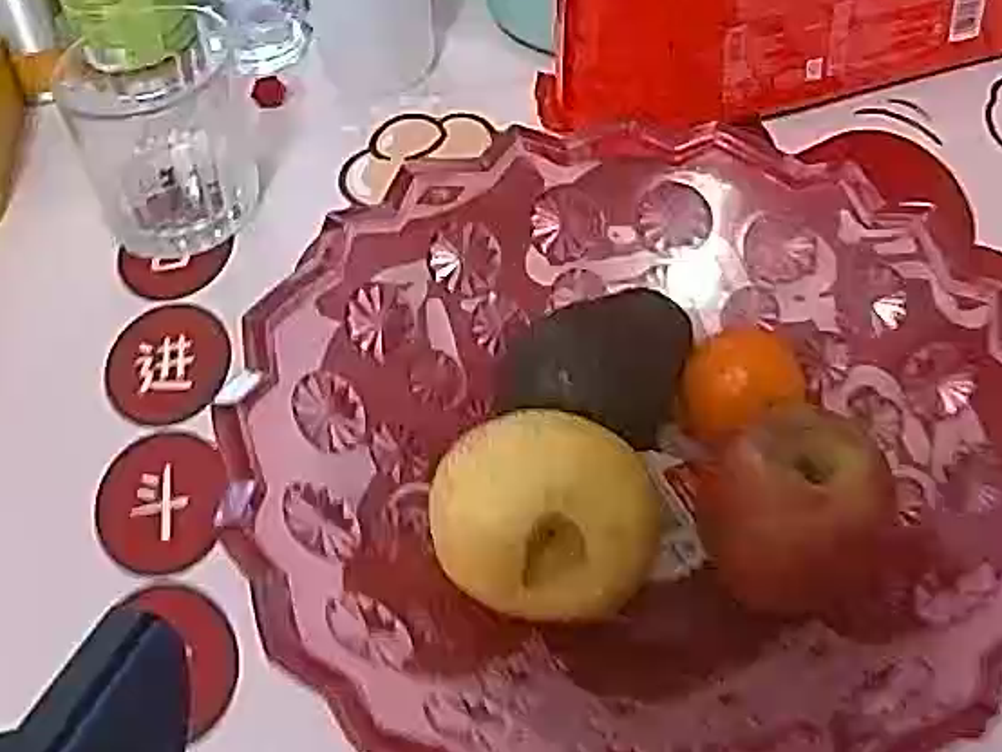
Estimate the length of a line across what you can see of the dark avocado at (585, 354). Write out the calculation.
Physical size ≈ 6.2 cm
Edges: (511, 334), (682, 380)
Size in pixels = √((682 − 511)² + (380 − 334)²) = 177 px
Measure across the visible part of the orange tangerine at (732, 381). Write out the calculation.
Physical size ≈ 4.5 cm
Edges: (680, 407), (795, 350)
Size in pixels = √((795 − 680)² + (407 − 350)²) = 128 px
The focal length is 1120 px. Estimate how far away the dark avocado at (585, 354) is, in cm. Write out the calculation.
Distance from the camera = focal length × physical size / size in pixels = 1120 × 6.2 / 177 = 39.2 cm
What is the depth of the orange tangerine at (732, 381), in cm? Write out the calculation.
Distance from the camera = focal length × physical size / size in pixels = 1120 × 4.5 / 128 = 39.4 cm
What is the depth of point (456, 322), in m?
0.41
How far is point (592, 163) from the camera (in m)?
0.43
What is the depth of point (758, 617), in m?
0.36
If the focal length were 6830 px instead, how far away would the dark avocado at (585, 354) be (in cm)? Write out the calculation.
Distance from the camera = focal length × physical size / size in pixels = 6830 × 6.2 / 177 = 239.2 cm
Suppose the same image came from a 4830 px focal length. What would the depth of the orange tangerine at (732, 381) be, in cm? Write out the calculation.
Distance from the camera = focal length × physical size / size in pixels = 4830 × 4.5 / 128 = 169.8 cm
